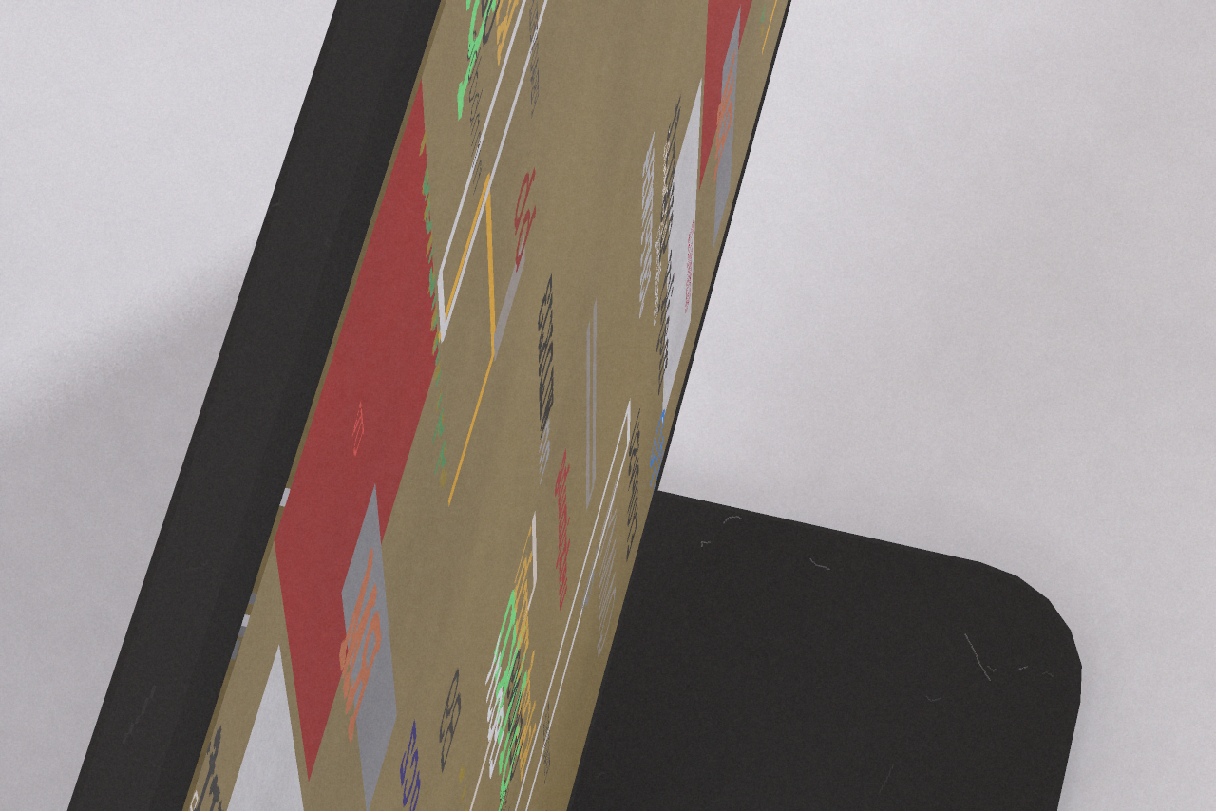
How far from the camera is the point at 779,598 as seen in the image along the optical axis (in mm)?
857

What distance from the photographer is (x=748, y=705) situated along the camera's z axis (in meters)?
0.84

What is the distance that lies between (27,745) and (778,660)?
15.1 centimetres

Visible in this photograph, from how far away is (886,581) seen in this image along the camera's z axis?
858 millimetres

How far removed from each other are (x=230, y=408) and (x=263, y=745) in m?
0.04

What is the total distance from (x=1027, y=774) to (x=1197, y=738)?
0.128 ft

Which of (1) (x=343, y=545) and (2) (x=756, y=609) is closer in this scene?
(1) (x=343, y=545)

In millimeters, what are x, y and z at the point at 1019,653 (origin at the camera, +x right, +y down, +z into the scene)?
(82, 50, 851)

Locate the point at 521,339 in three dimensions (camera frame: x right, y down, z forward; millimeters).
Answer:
(-11, -8, 523)

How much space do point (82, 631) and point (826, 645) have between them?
15.1 centimetres

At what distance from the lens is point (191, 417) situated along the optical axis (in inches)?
34.91

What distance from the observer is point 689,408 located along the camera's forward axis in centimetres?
88.8

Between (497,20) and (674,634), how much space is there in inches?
16.24

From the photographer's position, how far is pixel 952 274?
35.59 inches

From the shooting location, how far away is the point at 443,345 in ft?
1.52

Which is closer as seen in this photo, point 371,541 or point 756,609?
point 371,541

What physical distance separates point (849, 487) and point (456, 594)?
370mm

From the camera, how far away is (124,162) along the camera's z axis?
91.6 centimetres

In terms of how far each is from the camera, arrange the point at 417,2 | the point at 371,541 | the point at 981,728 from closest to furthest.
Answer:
the point at 417,2 < the point at 371,541 < the point at 981,728

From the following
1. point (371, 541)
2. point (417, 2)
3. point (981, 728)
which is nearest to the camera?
point (417, 2)

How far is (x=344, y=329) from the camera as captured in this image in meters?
0.40

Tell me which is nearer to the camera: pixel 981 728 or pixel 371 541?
pixel 371 541

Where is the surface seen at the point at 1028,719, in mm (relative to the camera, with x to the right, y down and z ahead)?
(83, 62, 844)
